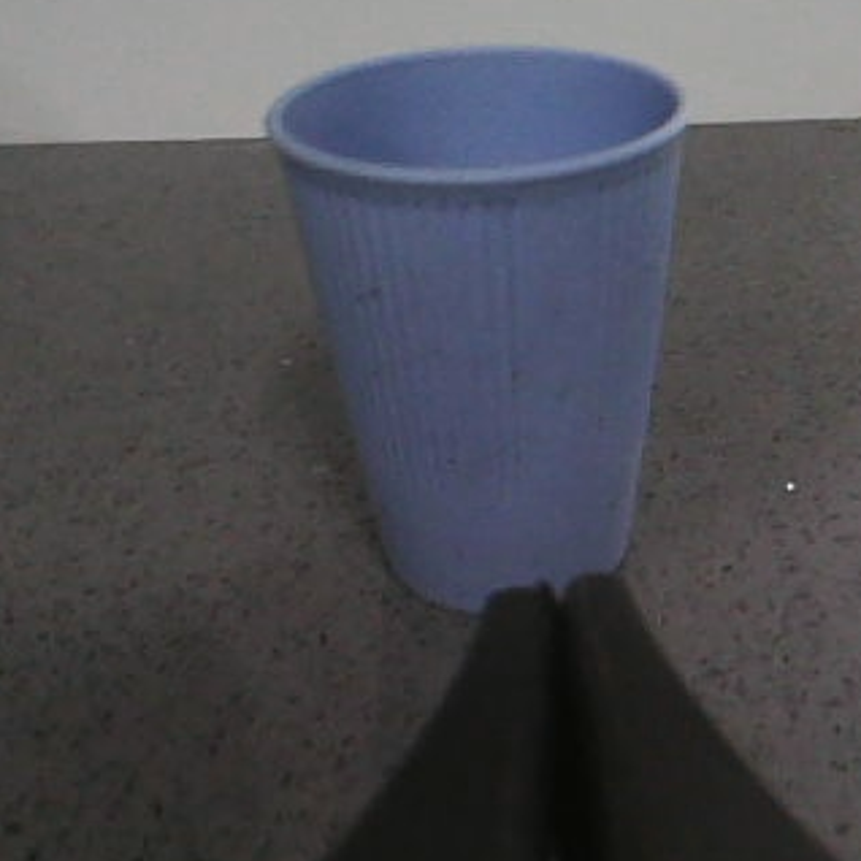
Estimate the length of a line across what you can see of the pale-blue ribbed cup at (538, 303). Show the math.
True span ~ 6.8 cm
Edge pixels: (333, 360), (667, 268)
Apparent span = sqrt((667 - 333)**2 + (360 - 268)**2) = 346 px
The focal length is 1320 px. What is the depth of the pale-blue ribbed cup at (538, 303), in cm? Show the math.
Distance = focal length * true span / apparent span = 1320 * 6.8 / 346 = 25.9 cm
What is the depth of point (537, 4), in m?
0.530
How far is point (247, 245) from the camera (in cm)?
45.9
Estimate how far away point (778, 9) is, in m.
0.534
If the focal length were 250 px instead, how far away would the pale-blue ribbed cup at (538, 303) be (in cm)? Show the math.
Distance = focal length * true span / apparent span = 250 * 6.8 / 346 = 4.9 cm
